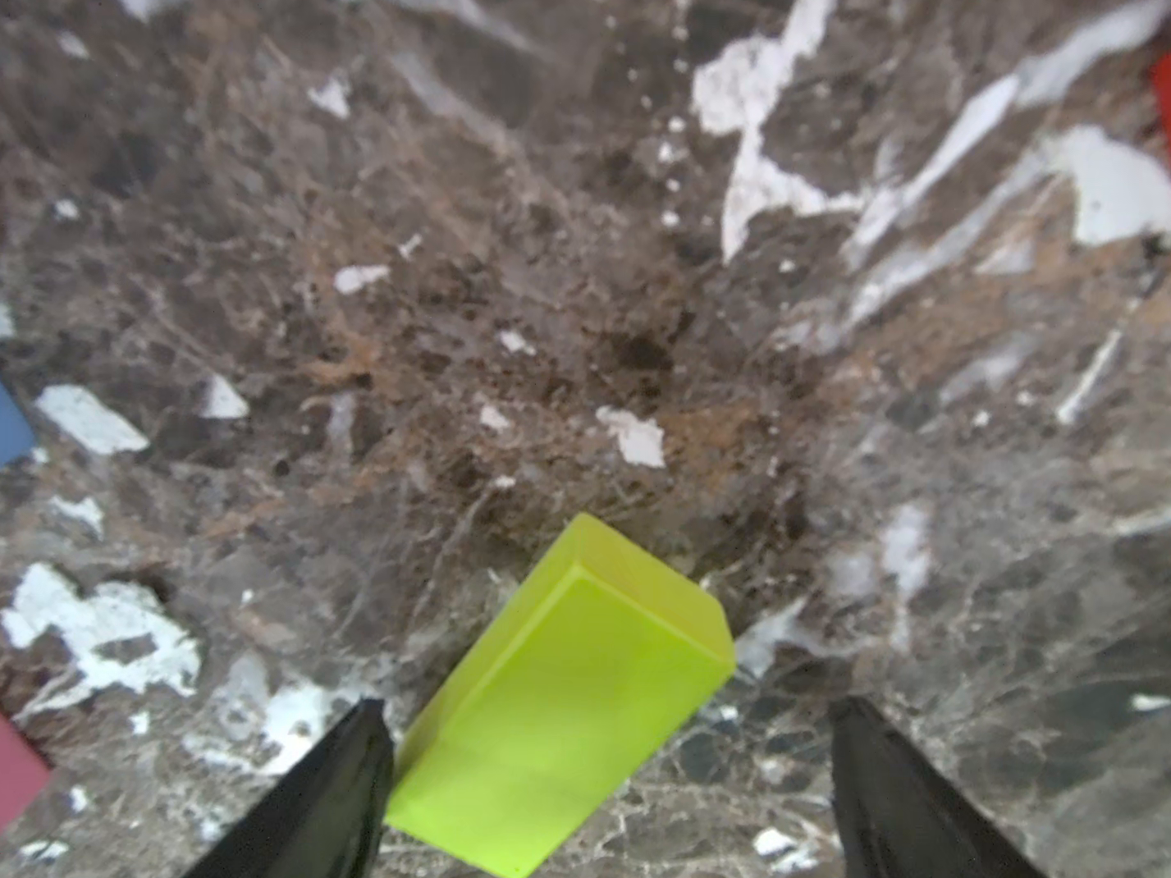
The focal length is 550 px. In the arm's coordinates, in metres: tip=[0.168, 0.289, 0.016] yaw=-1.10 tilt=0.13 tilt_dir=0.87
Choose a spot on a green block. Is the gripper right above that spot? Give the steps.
Green block: at (559, 708)
Where the gripper would land: (611, 732)
Offset right in the image ≈ -0.007 m
Offset up in the image ≈ 0.013 m
Image right, in the arm's axes = (cos(yaw), sin(yaw)) = (cos(-1.10), sin(-1.10)) = (0.454, -0.891)
Image up, in the arm's axes = (-sin(yaw), cos(yaw)) = (0.891, 0.454)
Move = offset right × image right + offset up × image up = -0.007 × (0.454, -0.891) + 0.013 × (0.891, 0.454) = (0.008, 0.012) m
Goal = tip + move = (0.168, 0.289) + (0.008, 0.012) = (0.176, 0.301) m
Length of the move = √(0.008² + 0.012²) = 0.014 m
Lined up (within 0.02 m)? 0.014 < 0.02, so yes
